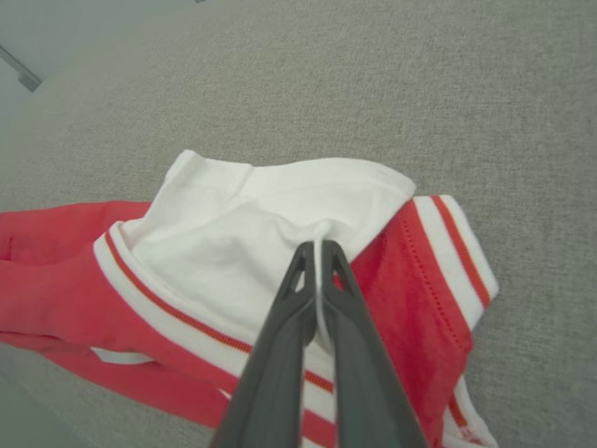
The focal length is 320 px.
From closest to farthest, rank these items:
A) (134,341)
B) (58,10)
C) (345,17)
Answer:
(134,341)
(345,17)
(58,10)

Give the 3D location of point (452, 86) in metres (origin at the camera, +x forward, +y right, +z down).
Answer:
(0.154, 0.076, -0.068)

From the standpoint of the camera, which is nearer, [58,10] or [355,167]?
[355,167]

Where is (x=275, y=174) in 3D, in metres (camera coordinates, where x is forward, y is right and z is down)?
(0.145, -0.010, -0.022)

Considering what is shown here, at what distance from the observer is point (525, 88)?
0.455 feet

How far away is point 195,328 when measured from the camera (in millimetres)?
119

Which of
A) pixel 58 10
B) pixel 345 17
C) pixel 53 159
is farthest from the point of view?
pixel 58 10

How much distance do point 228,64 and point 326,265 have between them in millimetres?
221

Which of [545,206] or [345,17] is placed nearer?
[545,206]

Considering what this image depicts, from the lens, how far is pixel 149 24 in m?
0.405

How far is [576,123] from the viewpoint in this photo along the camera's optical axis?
12.3cm

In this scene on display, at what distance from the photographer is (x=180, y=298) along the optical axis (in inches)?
4.80

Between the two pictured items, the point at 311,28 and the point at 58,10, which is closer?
the point at 311,28

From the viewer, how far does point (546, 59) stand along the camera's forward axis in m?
0.141

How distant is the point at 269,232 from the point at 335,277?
0.117ft

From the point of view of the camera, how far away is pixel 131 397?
6.48 inches

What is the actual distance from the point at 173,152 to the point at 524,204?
0.208 m

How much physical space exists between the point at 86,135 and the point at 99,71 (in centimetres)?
13.5

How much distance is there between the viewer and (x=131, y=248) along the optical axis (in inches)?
5.43

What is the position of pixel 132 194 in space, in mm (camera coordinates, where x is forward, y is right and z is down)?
(227, -116, -21)

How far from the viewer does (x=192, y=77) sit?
0.266m

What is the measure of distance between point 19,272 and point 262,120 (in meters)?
0.182

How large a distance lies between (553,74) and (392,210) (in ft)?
0.343
